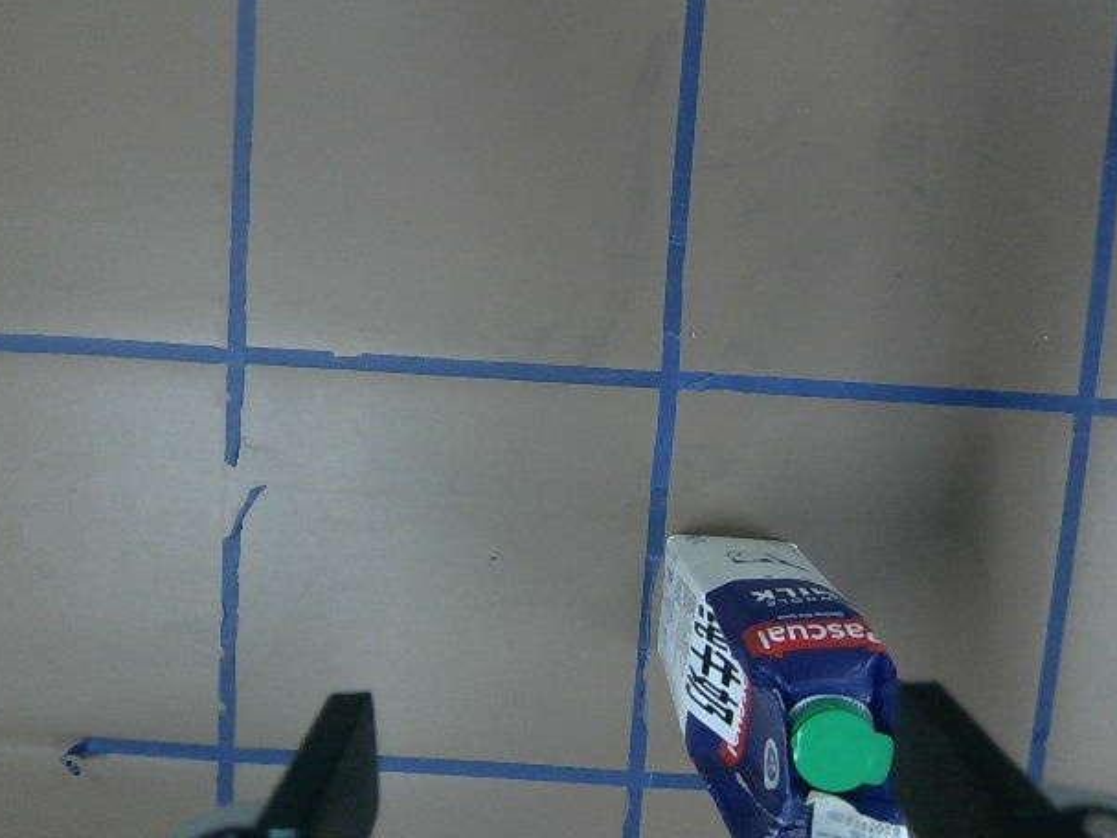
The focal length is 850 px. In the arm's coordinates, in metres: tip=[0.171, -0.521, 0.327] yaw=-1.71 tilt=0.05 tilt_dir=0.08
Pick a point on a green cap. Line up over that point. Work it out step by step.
Green cap: pixel (838, 750)
Where the gripper would land: (595, 472)
Offset right in the image ≈ 0.082 m
Offset up in the image ≈ -0.076 m
Image right, in the arm's axes = (cos(yaw), sin(yaw)) = (cos(-1.71), sin(-1.71)) = (-0.139, -0.990)
Image up, in the arm's axes = (-sin(yaw), cos(yaw)) = (0.990, -0.139)
Move = offset right × image right + offset up × image up = 0.082 × (-0.139, -0.990) + (-0.076) × (0.990, -0.139) = (-0.087, -0.071) m
Goal = tip + move = (0.171, -0.521) + (-0.087, -0.071) = (0.084, -0.592) m
Length of the move = √((-0.087)² + (-0.071)²) = 0.112 m
Lined up already (within 0.02 m)? 0.112 ≥ 0.02, so no
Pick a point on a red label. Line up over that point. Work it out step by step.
Red label: pixel (768, 640)
Where the gripper would land: (595, 472)
Offset right in the image ≈ 0.063 m
Offset up in the image ≈ -0.044 m
Image right, in the arm's axes = (cos(yaw), sin(yaw)) = (cos(-1.71), sin(-1.71)) = (-0.139, -0.990)
Image up, in the arm's axes = (-sin(yaw), cos(yaw)) = (0.990, -0.139)
Move = offset right × image right + offset up × image up = 0.063 × (-0.139, -0.990) + (-0.044) × (0.990, -0.139) = (-0.052, -0.056) m
Goal = tip + move = (0.171, -0.521) + (-0.052, -0.056) = (0.119, -0.577) m
Length of the move = √((-0.052)² + (-0.056)²) = 0.076 m
Lined up already (within 0.02 m)? 0.076 ≥ 0.02, so no
